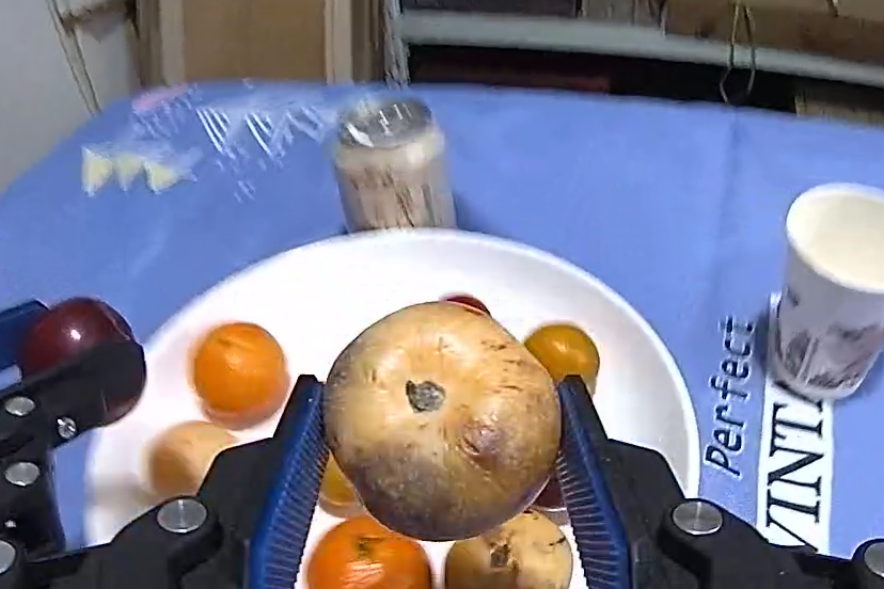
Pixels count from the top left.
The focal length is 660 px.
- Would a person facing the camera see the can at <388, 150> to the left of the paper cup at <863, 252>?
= no
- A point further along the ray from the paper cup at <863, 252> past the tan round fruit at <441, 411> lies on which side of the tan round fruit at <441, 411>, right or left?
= left
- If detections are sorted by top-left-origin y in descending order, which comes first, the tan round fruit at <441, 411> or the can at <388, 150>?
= the tan round fruit
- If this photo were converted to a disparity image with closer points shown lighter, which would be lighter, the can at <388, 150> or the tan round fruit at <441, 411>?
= the tan round fruit
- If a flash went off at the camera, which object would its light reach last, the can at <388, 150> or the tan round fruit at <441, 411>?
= the can
